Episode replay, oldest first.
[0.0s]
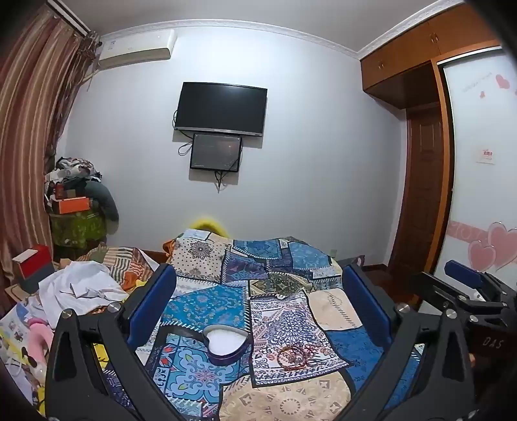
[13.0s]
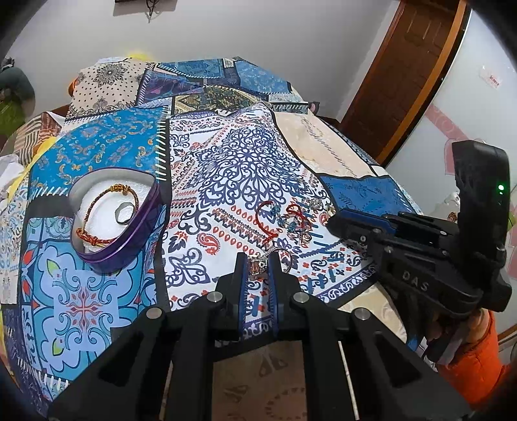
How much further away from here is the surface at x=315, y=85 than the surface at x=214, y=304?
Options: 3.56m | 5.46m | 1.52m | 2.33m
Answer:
1.52m
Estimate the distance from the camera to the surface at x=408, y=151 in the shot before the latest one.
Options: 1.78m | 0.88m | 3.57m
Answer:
1.78m
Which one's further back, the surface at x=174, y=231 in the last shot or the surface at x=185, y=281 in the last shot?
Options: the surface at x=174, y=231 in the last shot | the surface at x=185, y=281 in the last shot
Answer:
the surface at x=174, y=231 in the last shot
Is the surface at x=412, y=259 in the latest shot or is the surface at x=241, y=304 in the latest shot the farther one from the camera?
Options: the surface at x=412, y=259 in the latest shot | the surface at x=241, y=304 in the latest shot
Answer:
the surface at x=412, y=259 in the latest shot
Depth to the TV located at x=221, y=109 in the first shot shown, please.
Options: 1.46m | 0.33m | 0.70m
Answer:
1.46m
